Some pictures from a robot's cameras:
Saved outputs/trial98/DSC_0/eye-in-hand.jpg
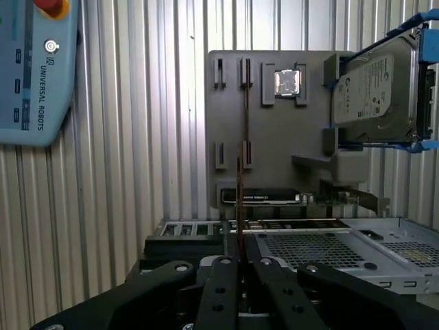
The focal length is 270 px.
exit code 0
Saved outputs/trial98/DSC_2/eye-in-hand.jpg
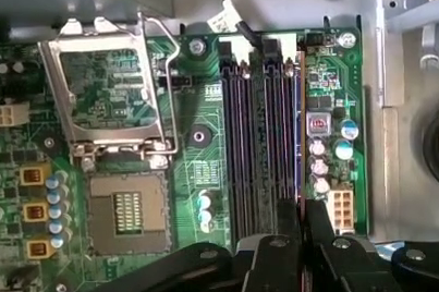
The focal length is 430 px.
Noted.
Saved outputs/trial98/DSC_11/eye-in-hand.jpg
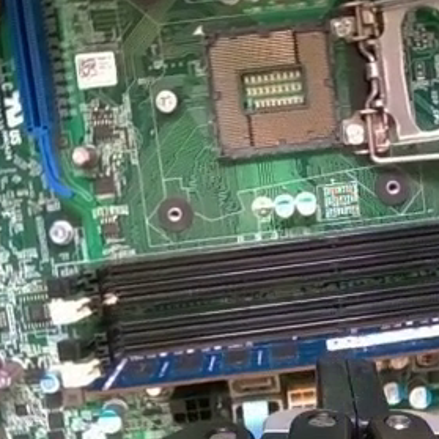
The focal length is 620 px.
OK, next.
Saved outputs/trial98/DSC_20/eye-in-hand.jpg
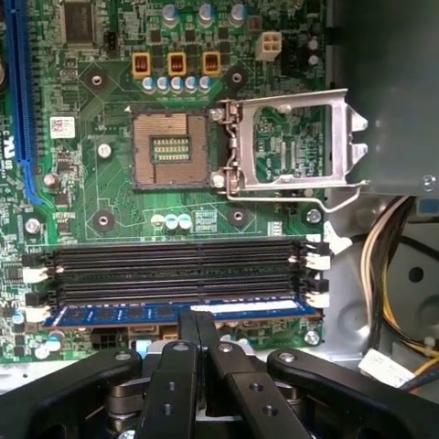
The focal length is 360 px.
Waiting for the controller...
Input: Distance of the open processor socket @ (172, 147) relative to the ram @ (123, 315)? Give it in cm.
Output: 9.1
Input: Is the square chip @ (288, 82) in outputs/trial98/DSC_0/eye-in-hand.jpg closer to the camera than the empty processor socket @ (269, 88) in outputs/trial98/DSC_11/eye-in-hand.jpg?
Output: no
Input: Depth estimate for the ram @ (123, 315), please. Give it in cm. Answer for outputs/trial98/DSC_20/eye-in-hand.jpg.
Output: 18.2
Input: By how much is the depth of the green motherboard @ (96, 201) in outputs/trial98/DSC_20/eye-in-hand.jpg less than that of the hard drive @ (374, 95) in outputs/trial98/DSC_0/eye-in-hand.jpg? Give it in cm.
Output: 8.6
